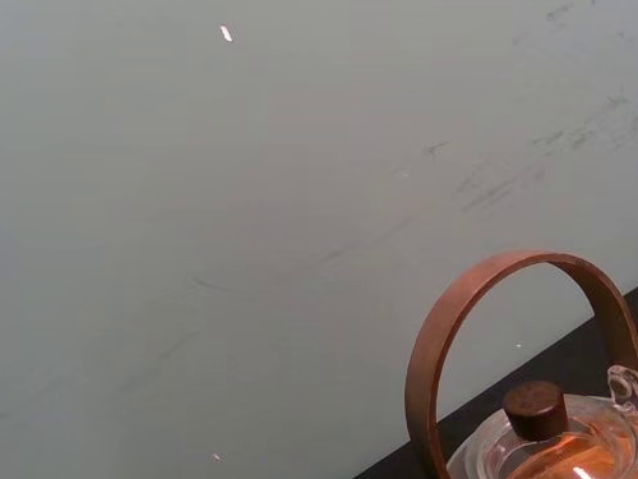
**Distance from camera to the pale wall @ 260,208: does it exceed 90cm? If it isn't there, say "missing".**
No

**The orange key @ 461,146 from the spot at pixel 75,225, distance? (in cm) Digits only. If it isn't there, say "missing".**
missing

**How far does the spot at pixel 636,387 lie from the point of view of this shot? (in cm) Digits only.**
20.7

